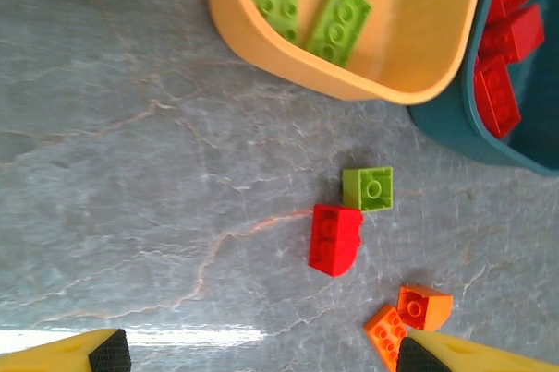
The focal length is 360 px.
Is it true or false that the green lego at pixel (332, 41) lies on the side of the orange lego at pixel (424, 307) opposite the right?
True.
Viewing this photo upside down, on which side of the orange lego at pixel (424, 307) does the green lego at pixel (332, 41) appear: left or right?
Right.
